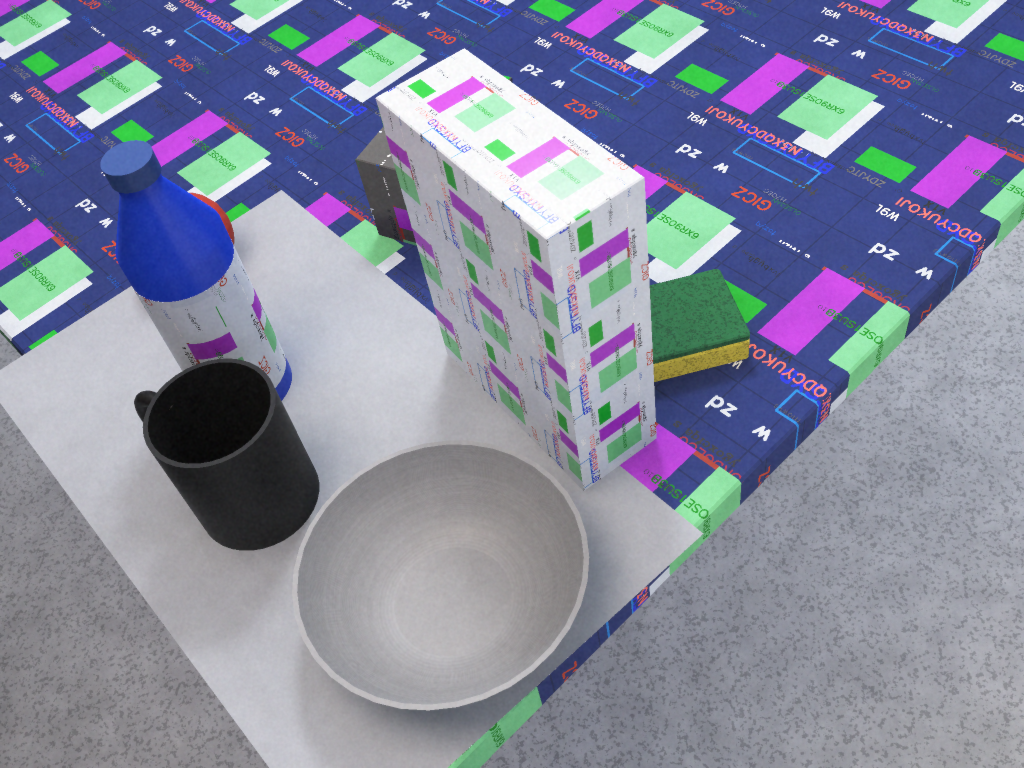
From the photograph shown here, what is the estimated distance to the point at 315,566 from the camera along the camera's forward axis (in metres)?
0.625

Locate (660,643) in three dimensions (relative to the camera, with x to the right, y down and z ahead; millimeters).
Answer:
(205, 359, 1490)

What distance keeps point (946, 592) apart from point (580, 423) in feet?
3.466

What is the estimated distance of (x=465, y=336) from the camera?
27.53 inches

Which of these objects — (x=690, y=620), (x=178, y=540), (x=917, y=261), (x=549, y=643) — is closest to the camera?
(x=549, y=643)

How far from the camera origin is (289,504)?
66.6 cm

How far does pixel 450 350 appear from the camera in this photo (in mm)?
748

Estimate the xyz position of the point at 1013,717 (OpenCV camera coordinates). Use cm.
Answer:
(63.6, 42.3, 136.7)

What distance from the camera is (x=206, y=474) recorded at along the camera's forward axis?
24.13 inches

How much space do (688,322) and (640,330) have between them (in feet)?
0.402

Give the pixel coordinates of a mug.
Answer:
(213, 427)

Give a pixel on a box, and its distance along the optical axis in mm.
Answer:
(530,260), 534 mm

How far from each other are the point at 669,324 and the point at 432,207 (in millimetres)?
193

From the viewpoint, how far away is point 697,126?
2.871ft

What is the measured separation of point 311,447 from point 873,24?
1.975ft

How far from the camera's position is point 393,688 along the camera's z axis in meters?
0.587

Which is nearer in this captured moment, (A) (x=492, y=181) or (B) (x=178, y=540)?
(A) (x=492, y=181)

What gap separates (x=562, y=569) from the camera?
0.617m
